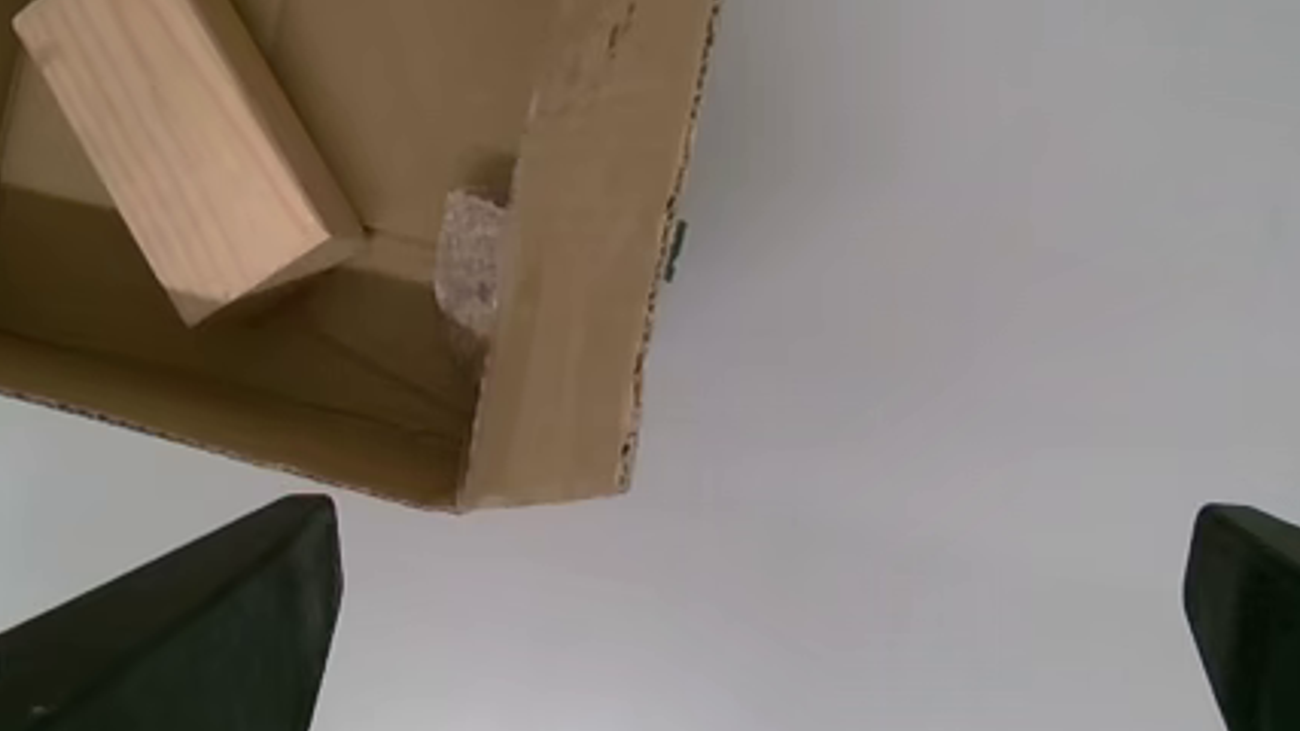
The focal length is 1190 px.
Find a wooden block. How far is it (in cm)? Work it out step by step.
Pixel: (226, 193)
Endpoints: (98, 175), (269, 76)
Apparent size = √((269 - 98)² + (175 - 76)²) = 198 px
True size ≈ 6.7 cm
Distance from the camera = focal length · true size / apparent size = 1190 · 6.7 / 198 = 40.3 cm
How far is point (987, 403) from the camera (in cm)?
41.1
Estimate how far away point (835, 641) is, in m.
0.414
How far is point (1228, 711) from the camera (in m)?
0.100
